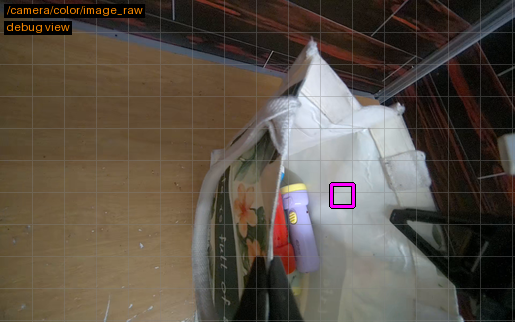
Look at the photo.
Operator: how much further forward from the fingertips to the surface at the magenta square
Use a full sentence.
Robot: The surface at the magenta square lies ahead of the gripper tips, along the gripper axis, by 5.2 inches.
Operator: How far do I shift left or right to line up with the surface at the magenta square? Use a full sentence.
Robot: To line the gripper up with the surface at the magenta square, it needs to move 4.2 inches to the right.
